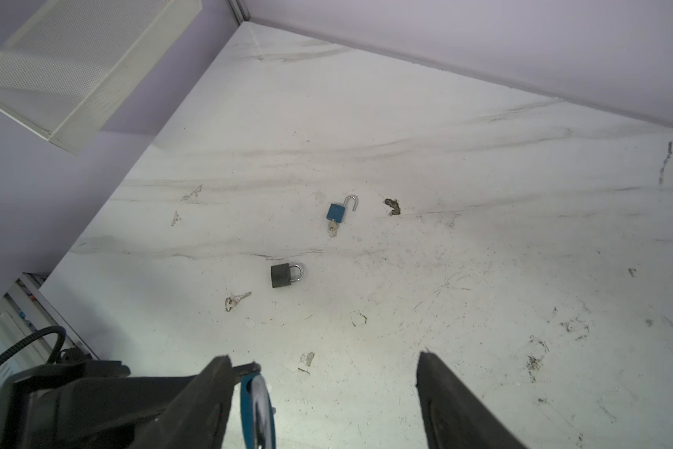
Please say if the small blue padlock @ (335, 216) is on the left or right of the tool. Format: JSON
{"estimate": "right"}
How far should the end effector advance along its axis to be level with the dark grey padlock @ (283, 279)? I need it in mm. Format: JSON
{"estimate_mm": 259}
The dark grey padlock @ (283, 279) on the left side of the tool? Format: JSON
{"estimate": true}
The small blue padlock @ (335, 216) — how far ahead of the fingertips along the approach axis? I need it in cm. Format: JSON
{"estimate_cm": 31.9}
